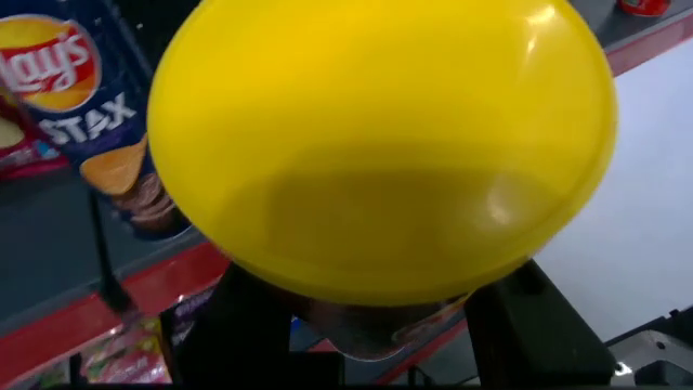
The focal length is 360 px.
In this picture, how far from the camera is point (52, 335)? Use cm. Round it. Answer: 26 centimetres
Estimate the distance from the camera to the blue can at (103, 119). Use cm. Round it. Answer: 20 centimetres
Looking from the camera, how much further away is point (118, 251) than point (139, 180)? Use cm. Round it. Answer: 5 centimetres
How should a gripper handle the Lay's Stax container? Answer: Hold it gently around its sides so the container isn't crushed and the chips inside don't break.
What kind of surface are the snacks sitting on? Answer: They are on dark grey shelves with red front edges, like those in a store.
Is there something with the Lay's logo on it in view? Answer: Yes, the Lay's logo is in view.
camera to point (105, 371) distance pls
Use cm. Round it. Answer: 58 centimetres
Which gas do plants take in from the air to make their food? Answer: Carbon dioxide
